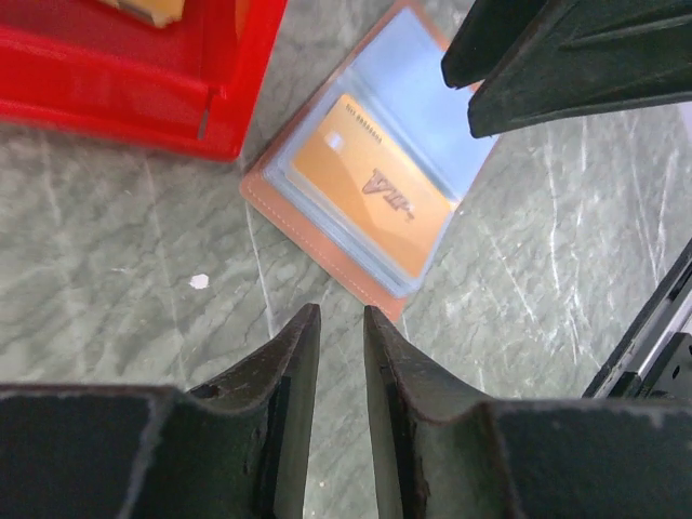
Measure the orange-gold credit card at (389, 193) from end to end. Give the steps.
Actual size ≈ 8.6 cm
Edges: (312, 132), (439, 233)
Size in pixels = sqrt((439 - 312)^2 + (233 - 132)^2) = 162 px
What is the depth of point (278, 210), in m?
0.192
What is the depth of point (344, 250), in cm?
20.3
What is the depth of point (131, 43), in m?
0.170
